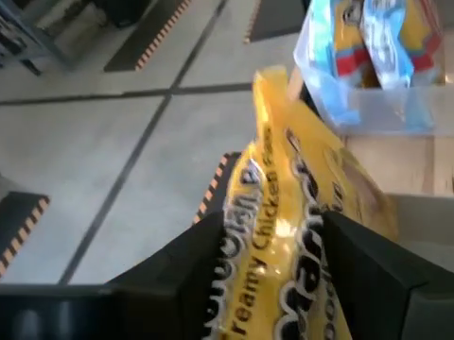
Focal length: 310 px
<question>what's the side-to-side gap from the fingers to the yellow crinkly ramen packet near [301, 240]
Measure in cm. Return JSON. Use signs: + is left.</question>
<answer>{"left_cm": -0.4}</answer>
